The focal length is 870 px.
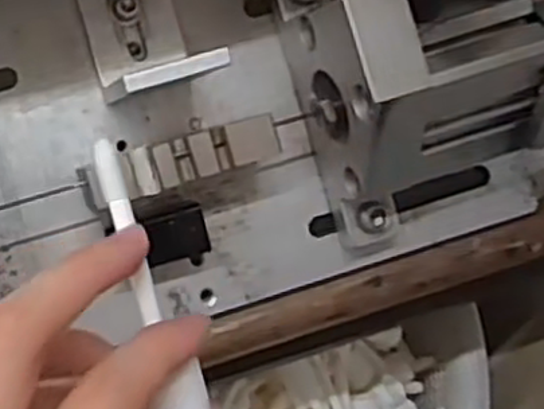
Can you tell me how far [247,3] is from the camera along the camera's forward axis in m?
0.344

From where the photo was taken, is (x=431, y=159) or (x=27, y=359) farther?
(x=431, y=159)

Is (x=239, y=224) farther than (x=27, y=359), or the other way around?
(x=239, y=224)

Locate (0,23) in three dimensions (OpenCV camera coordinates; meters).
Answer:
(-0.102, -0.068, 0.315)

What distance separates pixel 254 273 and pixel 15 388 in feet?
0.527

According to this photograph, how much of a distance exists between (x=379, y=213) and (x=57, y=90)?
0.130 meters

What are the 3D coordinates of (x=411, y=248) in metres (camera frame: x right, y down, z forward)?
(0.053, 0.017, 0.369)

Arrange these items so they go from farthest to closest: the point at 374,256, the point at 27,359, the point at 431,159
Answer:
the point at 374,256
the point at 431,159
the point at 27,359

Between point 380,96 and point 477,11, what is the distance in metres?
0.049

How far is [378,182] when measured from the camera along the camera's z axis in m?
0.319

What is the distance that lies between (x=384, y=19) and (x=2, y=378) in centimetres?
16.4

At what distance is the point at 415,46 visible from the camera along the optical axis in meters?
0.290

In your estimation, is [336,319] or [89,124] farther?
[336,319]

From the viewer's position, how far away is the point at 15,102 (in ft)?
1.045

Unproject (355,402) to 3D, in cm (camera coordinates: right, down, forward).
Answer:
(4.4, 11.2, 53.2)

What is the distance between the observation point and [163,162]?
304 millimetres

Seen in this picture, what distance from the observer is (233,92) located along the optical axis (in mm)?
345

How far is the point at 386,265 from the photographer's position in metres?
0.369

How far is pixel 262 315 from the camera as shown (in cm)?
35.6

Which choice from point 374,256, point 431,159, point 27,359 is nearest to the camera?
point 27,359

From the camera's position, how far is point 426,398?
0.571 metres

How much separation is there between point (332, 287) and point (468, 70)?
10.7 cm
